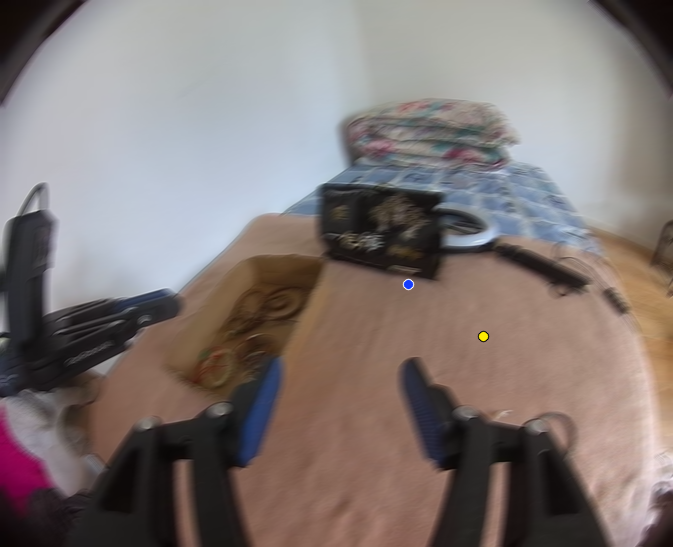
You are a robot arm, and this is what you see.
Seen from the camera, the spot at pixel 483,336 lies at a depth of 32.1 cm.
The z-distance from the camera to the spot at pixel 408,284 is 43.1 cm.
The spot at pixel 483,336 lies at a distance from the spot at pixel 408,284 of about 15.9 cm.
